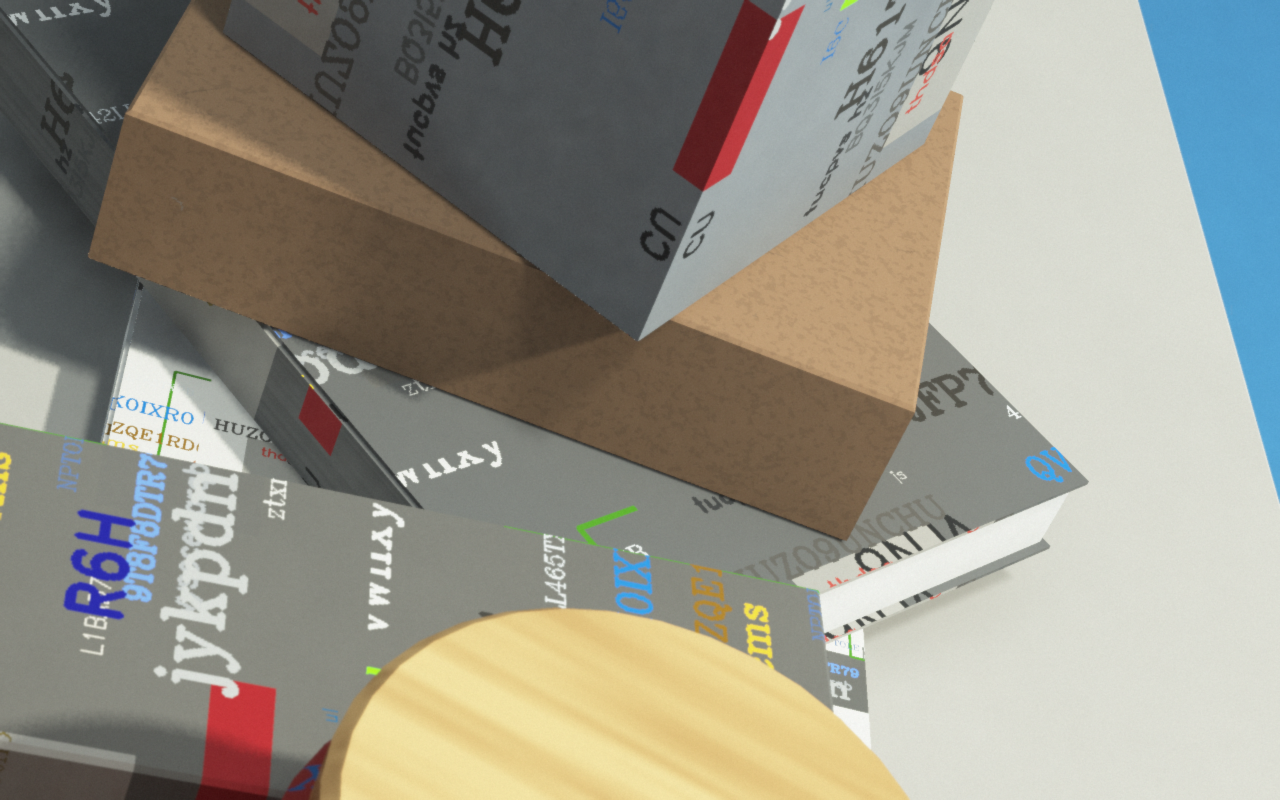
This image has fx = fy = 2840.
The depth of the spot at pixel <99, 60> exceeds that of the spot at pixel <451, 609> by 16.2 cm.
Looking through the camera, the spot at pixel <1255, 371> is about 183.6 cm away.
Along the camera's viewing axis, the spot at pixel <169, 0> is 61.9 cm out.
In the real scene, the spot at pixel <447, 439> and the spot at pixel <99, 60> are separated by 12.1 cm, point to point.
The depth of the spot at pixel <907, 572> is 57.5 cm.
